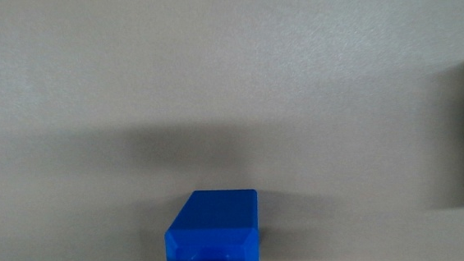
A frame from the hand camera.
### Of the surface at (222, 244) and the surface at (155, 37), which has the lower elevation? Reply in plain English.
The surface at (155, 37) is lower.

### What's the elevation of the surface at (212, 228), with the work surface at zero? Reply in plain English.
Its height is 2.3 inches.

